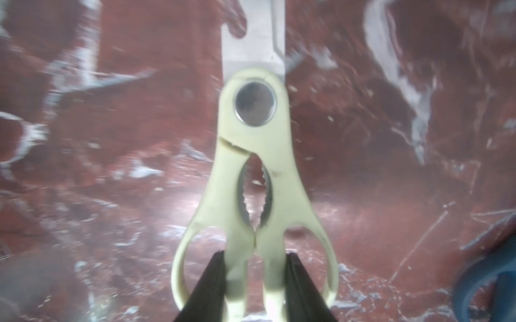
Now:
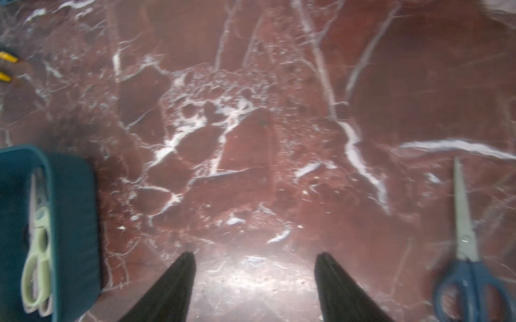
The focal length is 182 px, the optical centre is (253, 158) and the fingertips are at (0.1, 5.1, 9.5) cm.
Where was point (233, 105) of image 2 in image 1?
out of view
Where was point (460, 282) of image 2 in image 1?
[514, 272]
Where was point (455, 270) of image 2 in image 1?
[515, 257]
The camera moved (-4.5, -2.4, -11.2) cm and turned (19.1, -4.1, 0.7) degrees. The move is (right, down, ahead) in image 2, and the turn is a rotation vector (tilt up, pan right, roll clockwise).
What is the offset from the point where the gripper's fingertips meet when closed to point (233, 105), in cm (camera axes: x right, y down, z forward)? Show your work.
Same point in image 1: out of view, so can't triangulate
Estimated depth ≈ 25.1 cm
Right of the camera ≈ -2.7 cm
Down from the camera ≈ -6.9 cm
From the fingertips = (right, down, depth) - fingertips = (-2.7, -6.9, 25.1) - (0.1, 5.1, 9.5) = (-2.8, -12.0, 15.6) cm
Between the fingers? no
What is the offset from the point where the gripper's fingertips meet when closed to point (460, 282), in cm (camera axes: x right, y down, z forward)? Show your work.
Same point in image 1: (514, 272)
Lens distortion: small
Without the rotation = (514, 272) rotated by (-19.1, 4.1, -0.7) degrees = (681, 410)
Disparity in x = 681 - 460 = 221 px
Pixels from centre = 681 - 253 = 428 px
Depth = (focal length × move right - pixels from centre × move ahead) / disparity = (182 × (-4.5) - 428 × (-11.2)) / 221 = (-819 - (-4793.6)) / 221 = 3974.6 / 221 = 18.0 cm
Right of the camera ≈ 20.6 cm
Down from the camera ≈ 11.5 cm
From the fingertips = (right, down, depth) - fingertips = (20.6, 11.5, 18.0) - (0.1, 5.1, 9.5) = (20.5, 6.4, 8.5) cm
Between the fingers? no
